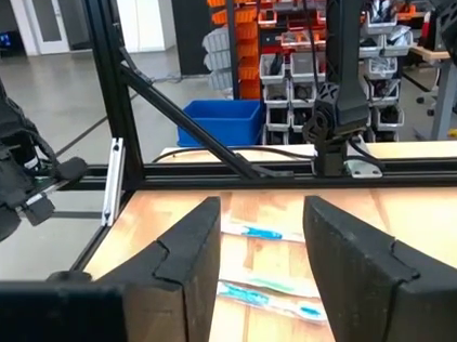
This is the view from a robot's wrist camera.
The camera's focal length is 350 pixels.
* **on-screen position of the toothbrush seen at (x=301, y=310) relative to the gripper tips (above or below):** below
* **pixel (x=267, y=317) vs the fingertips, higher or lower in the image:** lower
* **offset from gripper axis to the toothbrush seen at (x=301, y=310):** right: 2.8 inches, down: 9.7 inches
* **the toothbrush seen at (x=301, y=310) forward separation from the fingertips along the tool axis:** 8.0 inches
